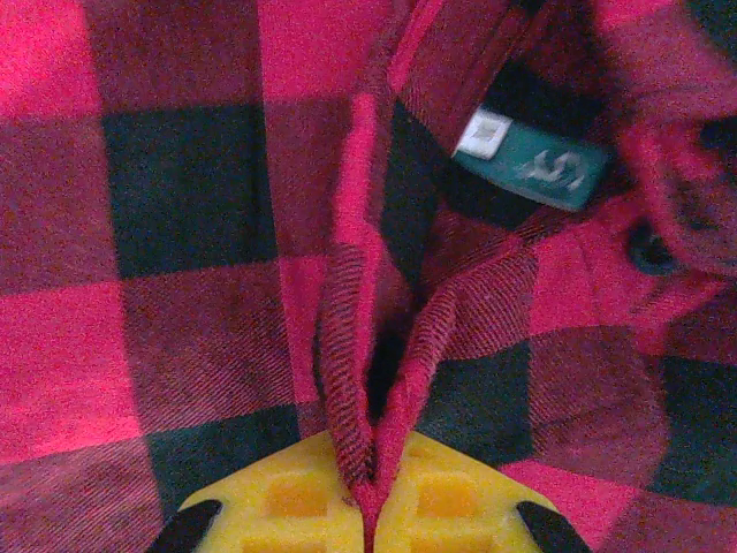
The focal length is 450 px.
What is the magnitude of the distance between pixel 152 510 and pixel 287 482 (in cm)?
6.6

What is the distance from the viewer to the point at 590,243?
122 millimetres

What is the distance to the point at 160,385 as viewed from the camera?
4.50 inches

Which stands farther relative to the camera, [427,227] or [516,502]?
[427,227]

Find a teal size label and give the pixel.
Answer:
[530,161]

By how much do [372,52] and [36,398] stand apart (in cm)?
11.8

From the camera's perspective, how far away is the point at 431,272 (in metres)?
0.11

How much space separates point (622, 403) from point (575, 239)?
4.7cm

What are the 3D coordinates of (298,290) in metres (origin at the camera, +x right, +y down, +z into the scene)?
(-0.018, 0.003, 0.117)

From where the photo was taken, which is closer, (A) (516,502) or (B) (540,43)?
(A) (516,502)

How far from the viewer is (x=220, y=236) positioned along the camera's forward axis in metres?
0.12

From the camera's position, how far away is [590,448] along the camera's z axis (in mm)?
120

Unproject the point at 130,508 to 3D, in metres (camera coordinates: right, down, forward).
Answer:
(-0.060, 0.058, 0.113)

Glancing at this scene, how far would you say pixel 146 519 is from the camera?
11.4cm

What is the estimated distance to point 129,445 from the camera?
4.50 inches

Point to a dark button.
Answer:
(645,245)

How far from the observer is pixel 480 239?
0.12 meters

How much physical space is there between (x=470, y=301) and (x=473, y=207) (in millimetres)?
26
